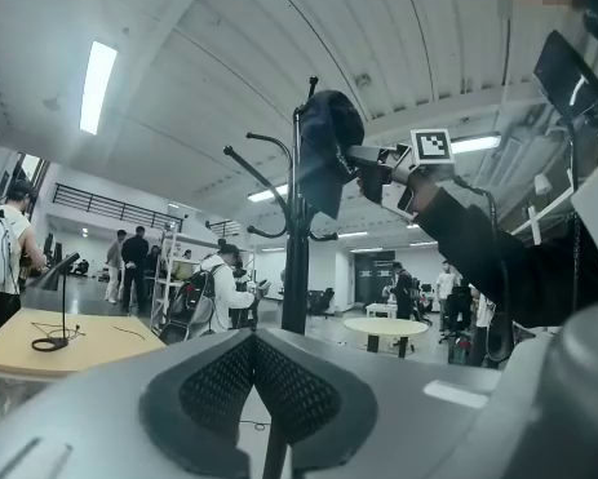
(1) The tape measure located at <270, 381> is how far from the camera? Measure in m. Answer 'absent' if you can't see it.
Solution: absent
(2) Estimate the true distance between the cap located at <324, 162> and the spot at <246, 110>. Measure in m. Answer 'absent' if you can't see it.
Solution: 1.895 m
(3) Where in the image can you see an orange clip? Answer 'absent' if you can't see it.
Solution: absent
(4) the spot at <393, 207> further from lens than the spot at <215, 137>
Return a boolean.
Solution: false
